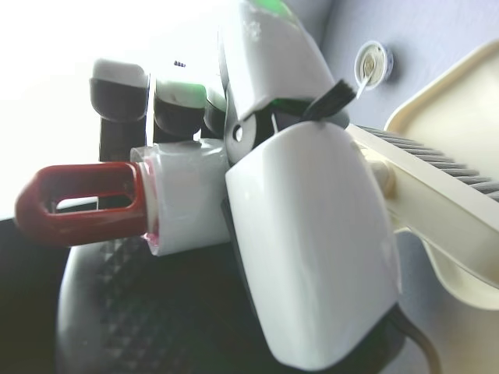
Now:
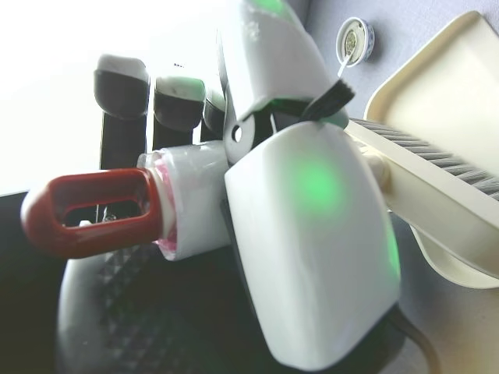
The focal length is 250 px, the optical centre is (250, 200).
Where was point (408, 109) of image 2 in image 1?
[425, 131]
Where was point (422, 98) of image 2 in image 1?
[441, 122]
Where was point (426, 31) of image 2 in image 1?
[445, 58]
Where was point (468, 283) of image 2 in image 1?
[484, 304]
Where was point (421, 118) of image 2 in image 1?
[439, 141]
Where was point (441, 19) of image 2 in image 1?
[461, 48]
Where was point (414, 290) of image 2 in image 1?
[429, 307]
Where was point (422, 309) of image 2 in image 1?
[437, 326]
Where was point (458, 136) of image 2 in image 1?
[475, 161]
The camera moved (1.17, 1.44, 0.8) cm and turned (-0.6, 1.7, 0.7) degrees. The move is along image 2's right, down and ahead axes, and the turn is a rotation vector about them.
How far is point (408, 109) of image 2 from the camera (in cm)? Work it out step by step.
In image 1: (425, 131)
Lens distortion: too large to triangulate
Depth by eye ~ 21.9 cm
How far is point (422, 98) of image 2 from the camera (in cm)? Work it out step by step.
In image 1: (441, 122)
Lens distortion: too large to triangulate
Depth by eye ~ 20.2 cm
